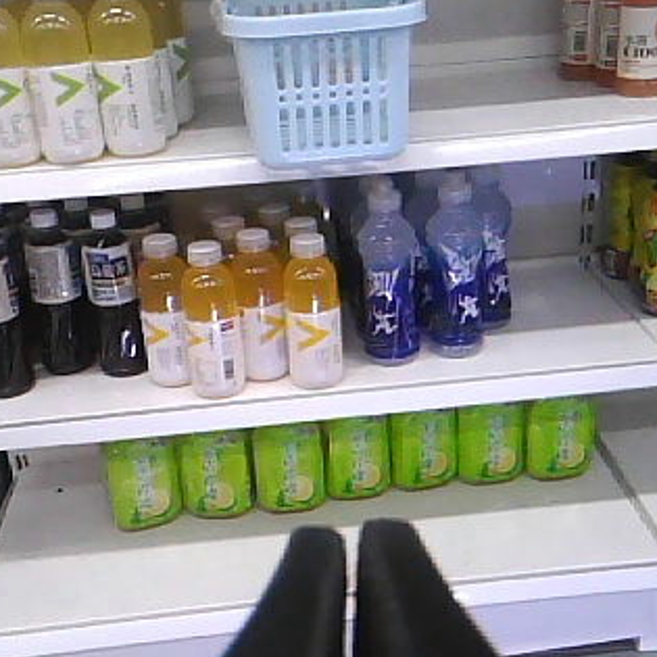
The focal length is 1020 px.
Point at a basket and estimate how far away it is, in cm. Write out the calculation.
Pixel: (324, 61)
Endpoints: (237, 69), (410, 60)
Size in the image = √((410 − 237)² + (69 − 60)²) = 173 px
Physical size ≈ 16.8 cm
Distance = focal length × physical size / size in the image = 1020 × 16.8 / 173 = 99.1 cm
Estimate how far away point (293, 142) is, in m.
1.020
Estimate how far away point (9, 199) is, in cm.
108.1
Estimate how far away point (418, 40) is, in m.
1.413
